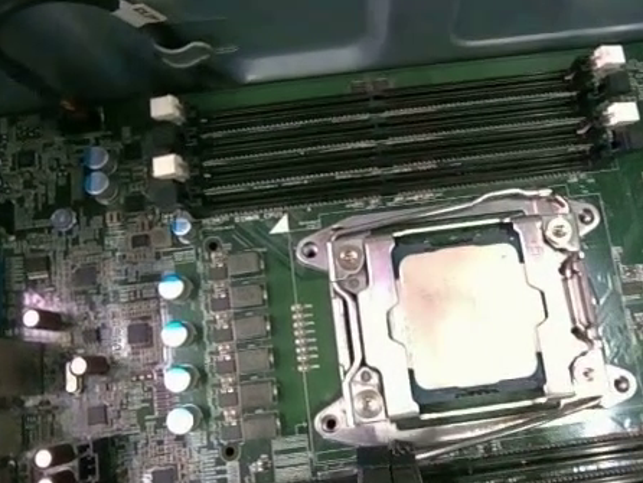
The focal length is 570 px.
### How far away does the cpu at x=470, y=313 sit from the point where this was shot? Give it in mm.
177 mm

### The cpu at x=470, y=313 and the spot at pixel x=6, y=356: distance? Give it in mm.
139 mm

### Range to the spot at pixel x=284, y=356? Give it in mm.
185 mm

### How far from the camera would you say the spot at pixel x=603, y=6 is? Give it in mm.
183 mm

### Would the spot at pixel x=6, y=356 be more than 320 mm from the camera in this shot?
Nope

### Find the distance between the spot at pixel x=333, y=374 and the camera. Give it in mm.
183 mm

